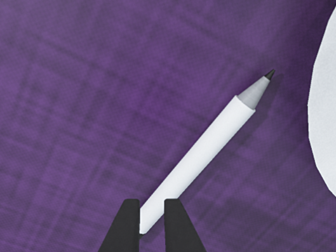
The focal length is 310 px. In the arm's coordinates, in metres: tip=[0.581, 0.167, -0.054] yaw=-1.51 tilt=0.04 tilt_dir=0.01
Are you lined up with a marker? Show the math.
Marker: pixel (203, 151)
Spot straight below the gripper: (151, 164)
Gap right in the picture: about 0.026 m
Gap up in the picture: about 0.014 m
Picture right, in the arm's axes = (cos(yaw), sin(yaw)) = (cos(-1.51), sin(-1.51)) = (0.061, -0.998)
Picture up, in the arm's axes = (-sin(yaw), cos(yaw)) = (0.998, 0.061)
Move = gap right * picture right + gap up * picture up = 0.026 * (0.061, -0.998) + 0.014 * (0.998, 0.061) = (0.016, -0.025) m
New position = tip + move = (0.581, 0.167) + (0.016, -0.025) = (0.597, 0.142) m
Length of the move = sqrt(0.016^2 + (-0.025)^2) = 0.030 m
Lined up (within 0.02 m)? 0.030 >= 0.02, so no
